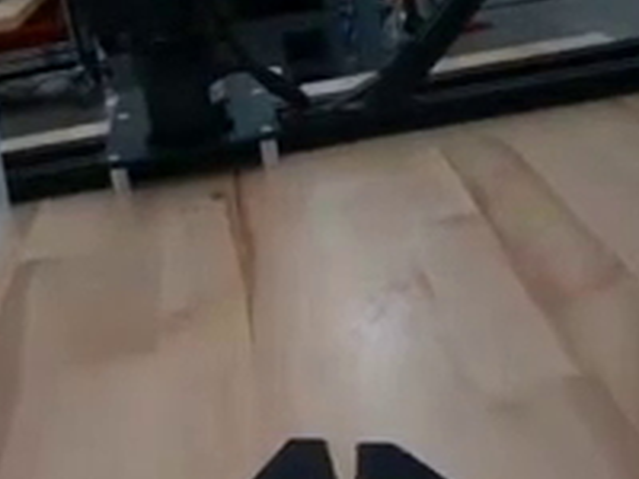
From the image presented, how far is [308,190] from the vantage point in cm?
67.4

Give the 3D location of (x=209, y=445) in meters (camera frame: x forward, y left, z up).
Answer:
(0.414, 0.045, -0.084)

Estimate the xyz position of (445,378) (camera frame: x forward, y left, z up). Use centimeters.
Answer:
(44.0, -5.3, -6.0)

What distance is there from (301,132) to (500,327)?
31.1cm

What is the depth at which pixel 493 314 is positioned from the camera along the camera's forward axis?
0.49 m

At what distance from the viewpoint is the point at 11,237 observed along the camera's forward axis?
67.6 cm

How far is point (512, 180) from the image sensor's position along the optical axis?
25.19 inches

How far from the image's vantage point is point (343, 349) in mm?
475

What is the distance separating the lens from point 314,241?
0.60 m

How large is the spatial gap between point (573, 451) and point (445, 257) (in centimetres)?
18.6

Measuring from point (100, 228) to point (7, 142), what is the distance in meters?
0.19

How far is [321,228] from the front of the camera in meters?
0.61

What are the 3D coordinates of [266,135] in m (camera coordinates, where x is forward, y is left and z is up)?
(0.739, 0.039, 0.072)

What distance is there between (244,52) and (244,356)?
0.33 meters

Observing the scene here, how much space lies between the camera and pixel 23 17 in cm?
214.0

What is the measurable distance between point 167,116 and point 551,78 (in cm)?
27.6

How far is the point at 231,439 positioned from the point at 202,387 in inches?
1.80

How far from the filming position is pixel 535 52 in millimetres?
814
